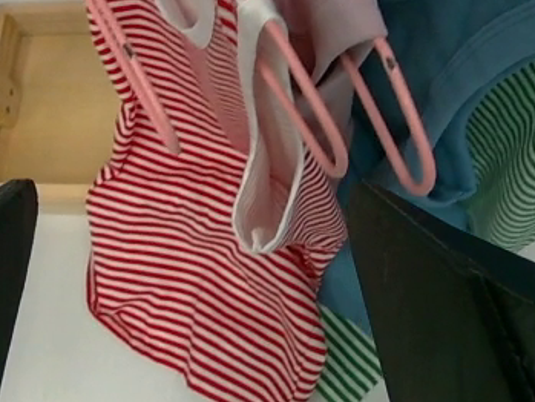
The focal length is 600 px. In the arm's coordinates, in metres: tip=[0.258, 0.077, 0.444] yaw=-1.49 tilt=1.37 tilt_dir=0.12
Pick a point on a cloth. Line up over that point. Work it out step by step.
Cloth: pixel (223, 313)
Going straight down, the gripper lands at: (271, 368)
Offset right in the picture ~ -0.040 m
Offset up in the picture ~ 0.046 m
Picture right, in the arm's axes = (cos(yaw), sin(yaw)) = (cos(-1.49), sin(-1.49)) = (0.081, -0.997)
Picture up, in the arm's axes = (-sin(yaw), cos(yaw)) = (0.997, 0.081)
Move = offset right * picture right + offset up * picture up = -0.040 * (0.081, -0.997) + 0.046 * (0.997, 0.081) = (0.043, 0.044) m
Goal = tip + move = (0.258, 0.077) + (0.043, 0.044) = (0.301, 0.121) m
Length of the move = sqrt(0.043**2 + 0.044**2) = 0.062 m
Lined up before moving (within 0.02 m)? 0.062 >= 0.02, so no
